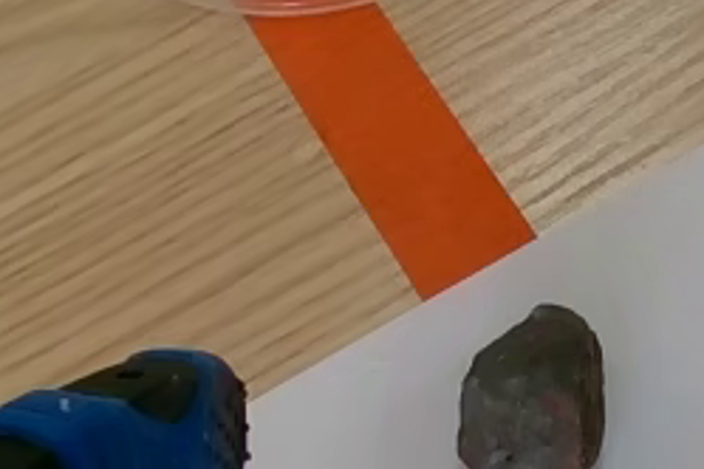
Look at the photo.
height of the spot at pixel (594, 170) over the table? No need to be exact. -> 0 in
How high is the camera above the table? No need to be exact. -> 6 in
